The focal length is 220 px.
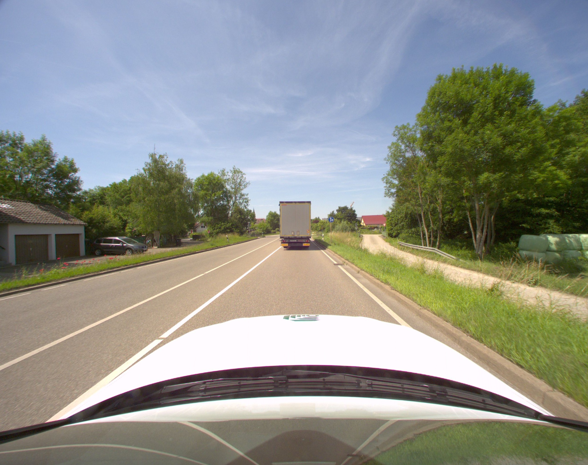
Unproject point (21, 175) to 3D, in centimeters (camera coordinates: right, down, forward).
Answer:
(-2437, -483, 1937)

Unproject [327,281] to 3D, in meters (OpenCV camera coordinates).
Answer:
(0.90, 1.50, 6.66)

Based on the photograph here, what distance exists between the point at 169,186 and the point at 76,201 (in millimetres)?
9494

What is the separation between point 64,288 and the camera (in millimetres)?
6391

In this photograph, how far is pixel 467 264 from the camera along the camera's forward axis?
13.0 m

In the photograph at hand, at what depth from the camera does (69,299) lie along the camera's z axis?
5142 millimetres

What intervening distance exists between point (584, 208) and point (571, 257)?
11.1m

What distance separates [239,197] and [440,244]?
4603 cm

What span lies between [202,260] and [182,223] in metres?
23.2

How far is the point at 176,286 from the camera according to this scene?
6.26m

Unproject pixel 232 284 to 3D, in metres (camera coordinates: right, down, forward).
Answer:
(-1.93, 1.53, 6.42)

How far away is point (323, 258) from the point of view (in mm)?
12543

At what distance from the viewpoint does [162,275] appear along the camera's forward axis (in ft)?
26.0

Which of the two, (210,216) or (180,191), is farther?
(210,216)

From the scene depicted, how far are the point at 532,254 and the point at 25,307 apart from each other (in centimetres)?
2621

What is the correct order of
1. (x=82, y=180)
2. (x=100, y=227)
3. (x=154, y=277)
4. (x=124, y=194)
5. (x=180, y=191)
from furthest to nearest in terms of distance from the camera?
(x=124, y=194), (x=180, y=191), (x=82, y=180), (x=100, y=227), (x=154, y=277)

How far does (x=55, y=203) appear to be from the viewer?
2249 cm

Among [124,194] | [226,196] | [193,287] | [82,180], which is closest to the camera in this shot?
[193,287]

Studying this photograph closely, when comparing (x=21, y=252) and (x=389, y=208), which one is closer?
(x=21, y=252)

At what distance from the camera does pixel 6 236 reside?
1516 centimetres

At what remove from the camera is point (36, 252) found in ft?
56.0

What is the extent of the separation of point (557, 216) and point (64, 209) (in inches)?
2007

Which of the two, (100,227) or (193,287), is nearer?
(193,287)
